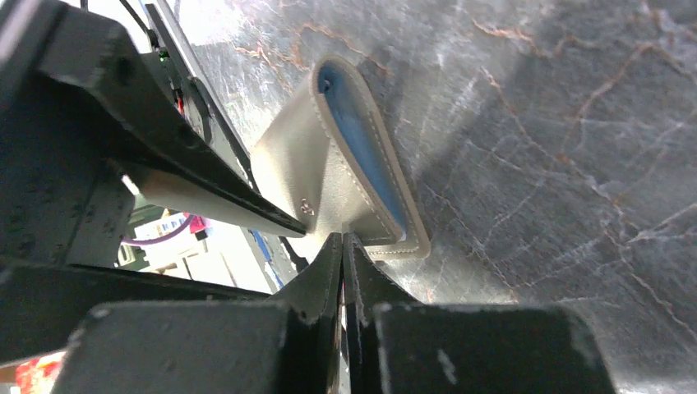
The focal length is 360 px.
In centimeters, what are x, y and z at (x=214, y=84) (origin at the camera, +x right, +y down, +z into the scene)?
(-11.8, -10.2, 31.6)

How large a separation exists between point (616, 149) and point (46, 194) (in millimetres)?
137

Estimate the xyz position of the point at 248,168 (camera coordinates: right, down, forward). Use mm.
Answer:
(-89, -27, 323)

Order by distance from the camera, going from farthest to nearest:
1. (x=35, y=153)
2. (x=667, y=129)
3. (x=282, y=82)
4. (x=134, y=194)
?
(x=282, y=82) > (x=134, y=194) > (x=35, y=153) > (x=667, y=129)

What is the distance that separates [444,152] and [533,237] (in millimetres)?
35

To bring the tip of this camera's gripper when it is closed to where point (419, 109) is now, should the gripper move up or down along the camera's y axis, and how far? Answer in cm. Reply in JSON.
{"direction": "up", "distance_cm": 4.5}

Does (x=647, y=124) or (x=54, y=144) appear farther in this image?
(x=54, y=144)

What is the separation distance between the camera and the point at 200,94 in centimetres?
36.9

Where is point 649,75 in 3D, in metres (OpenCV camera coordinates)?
(0.053, -0.021, 0.061)

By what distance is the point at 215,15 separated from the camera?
0.816ft

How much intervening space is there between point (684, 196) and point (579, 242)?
23 millimetres

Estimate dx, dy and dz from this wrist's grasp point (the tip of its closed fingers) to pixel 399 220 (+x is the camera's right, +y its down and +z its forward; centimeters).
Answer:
(2.0, -0.9, -2.0)

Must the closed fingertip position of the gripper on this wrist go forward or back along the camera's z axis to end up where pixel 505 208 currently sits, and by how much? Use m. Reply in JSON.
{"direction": "back", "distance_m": 0.053}

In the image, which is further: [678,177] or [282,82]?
[282,82]

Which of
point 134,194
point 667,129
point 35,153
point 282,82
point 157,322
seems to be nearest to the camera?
point 157,322

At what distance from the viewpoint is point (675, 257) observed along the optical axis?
0.07 m

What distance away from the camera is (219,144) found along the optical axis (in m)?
0.38

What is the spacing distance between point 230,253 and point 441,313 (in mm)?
576

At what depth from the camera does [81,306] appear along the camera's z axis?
0.09 meters

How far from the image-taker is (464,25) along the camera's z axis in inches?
3.45

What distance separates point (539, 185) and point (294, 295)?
0.06 metres

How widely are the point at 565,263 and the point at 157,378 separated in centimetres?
9.0

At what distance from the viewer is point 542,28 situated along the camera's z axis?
7.3cm

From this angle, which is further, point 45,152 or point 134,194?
point 134,194

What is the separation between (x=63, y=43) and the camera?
0.08m

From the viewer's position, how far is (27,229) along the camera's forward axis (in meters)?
0.09

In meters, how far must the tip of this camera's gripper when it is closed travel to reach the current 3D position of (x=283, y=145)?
0.05
